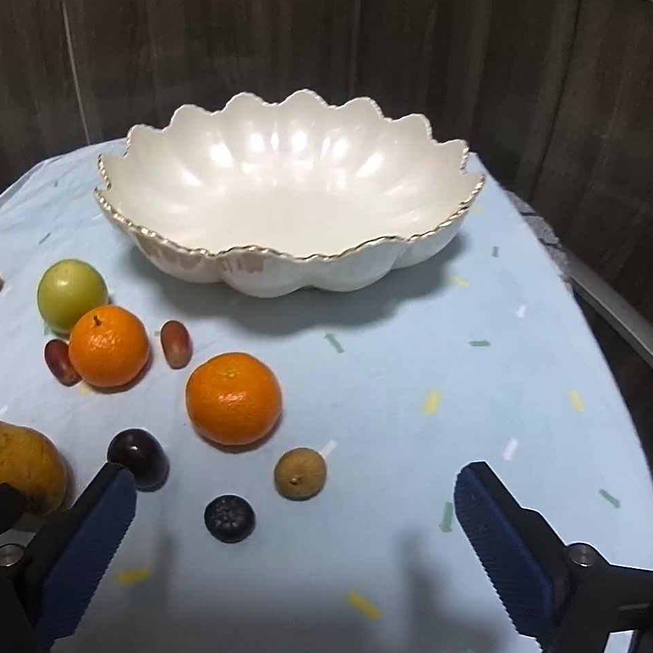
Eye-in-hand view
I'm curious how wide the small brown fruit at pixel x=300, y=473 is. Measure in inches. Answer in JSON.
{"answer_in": 0.9}
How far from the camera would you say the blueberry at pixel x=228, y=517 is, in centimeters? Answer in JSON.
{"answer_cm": 16.4}
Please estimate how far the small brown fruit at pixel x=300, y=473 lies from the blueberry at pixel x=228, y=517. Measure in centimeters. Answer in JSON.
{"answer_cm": 3.6}
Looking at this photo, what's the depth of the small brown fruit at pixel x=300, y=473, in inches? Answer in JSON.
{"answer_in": 6.8}
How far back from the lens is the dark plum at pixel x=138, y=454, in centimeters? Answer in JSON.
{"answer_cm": 17.2}
